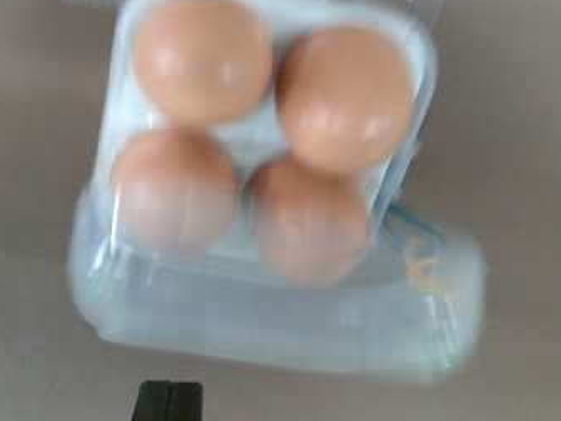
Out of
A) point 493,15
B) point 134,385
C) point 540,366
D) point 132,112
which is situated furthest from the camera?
point 540,366

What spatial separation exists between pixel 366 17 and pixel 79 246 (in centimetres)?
13.5

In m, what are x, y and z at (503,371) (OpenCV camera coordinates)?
(0.109, 0.079, 0.338)

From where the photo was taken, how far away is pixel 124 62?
201 mm

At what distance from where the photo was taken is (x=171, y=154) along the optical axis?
0.201 meters

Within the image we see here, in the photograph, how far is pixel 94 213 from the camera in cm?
23.0

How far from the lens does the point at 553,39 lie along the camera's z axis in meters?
0.246

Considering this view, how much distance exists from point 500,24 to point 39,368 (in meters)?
0.244

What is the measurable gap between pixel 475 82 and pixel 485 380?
16.2 centimetres

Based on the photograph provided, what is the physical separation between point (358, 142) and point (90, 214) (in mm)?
103

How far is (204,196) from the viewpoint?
0.205 m

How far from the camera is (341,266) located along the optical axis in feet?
0.731

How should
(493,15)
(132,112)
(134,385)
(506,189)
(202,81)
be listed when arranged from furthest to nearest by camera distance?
(134,385) > (506,189) > (493,15) > (132,112) > (202,81)

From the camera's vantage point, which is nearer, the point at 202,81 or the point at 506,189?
the point at 202,81

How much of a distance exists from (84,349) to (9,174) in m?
0.094

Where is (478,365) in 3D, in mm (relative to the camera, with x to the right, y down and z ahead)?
(96, 75, 333)

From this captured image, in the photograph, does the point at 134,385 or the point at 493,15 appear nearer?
the point at 493,15

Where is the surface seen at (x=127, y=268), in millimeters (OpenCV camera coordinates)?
(-56, 21, 232)

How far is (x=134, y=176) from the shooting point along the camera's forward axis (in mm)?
202

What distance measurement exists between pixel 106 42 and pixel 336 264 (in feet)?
0.365

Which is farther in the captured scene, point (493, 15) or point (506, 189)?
point (506, 189)

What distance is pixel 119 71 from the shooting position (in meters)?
0.204

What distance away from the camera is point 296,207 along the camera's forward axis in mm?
215
